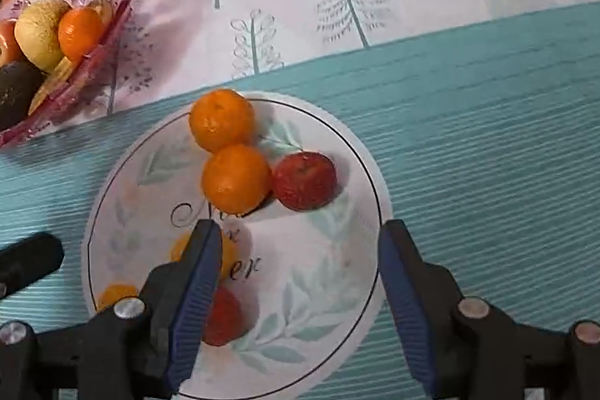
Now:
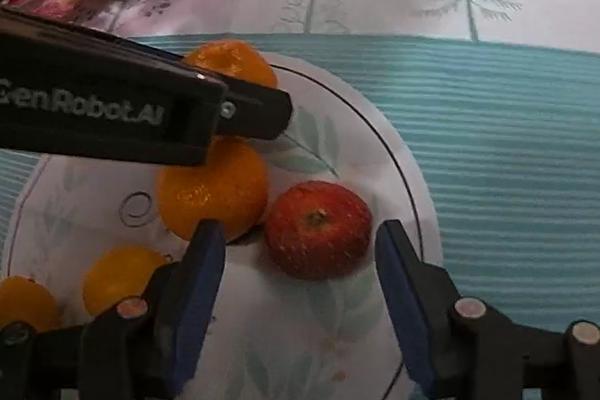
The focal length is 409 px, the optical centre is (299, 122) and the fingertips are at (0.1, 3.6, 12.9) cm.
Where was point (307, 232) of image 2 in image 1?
[300, 177]
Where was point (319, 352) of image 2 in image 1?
[330, 252]
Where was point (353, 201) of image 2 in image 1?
[321, 156]
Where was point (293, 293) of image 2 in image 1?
[301, 222]
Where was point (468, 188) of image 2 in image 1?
[392, 133]
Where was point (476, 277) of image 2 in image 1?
[416, 205]
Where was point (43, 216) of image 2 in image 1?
[108, 245]
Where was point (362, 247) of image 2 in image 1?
[334, 179]
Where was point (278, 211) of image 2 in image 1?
[279, 173]
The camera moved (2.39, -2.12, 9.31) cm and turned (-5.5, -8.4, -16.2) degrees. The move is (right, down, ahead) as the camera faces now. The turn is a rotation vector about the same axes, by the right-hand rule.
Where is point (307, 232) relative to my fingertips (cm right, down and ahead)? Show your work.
Match in image 1: (300, 177)
Lens distortion: small
Corrected for the turn = (300, 177) rotated by (5.5, 8.4, 16.2) degrees = (349, 145)
Shift in y = 145 - 232 = -87 px
Pixels from centre = 145 - 122 = 23 px
Depth = (focal length · move down - pixels from centre · move ahead) / shift = (409 · (-2.12) - 23 · 9.31) / (-87) = (-867.08 - 214.13) / (-87) = -1081.21 / (-87) = 12.4 cm
Right of the camera = (x - centre x) · depth / focal length = (307 - 299) · 12.4 / 409 = 0.2 cm
Down from the camera = (y - centre y) · depth / focal length = (232 - 122) · 12.4 / 409 = 3.3 cm
From the fingertips = (right, down, depth) - fingertips = (0.2, 3.3, 12.4) - (0.1, 3.6, 12.9) = (0.1, -0.3, -0.5) cm
If I closed now, would that point be between the fingertips? yes
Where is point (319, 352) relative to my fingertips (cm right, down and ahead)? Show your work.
Match in image 1: (330, 252)
Lens distortion: too large to triangulate
Depth ≈ 12.2 cm
Right of the camera ≈ 0.6 cm
Down from the camera ≈ 7.8 cm
From the fingertips = (right, down, depth) - fingertips = (0.6, 7.8, 12.2) - (0.1, 3.6, 12.9) = (0.5, 4.2, -0.7) cm
If I closed now, would that point be between the fingertips? no
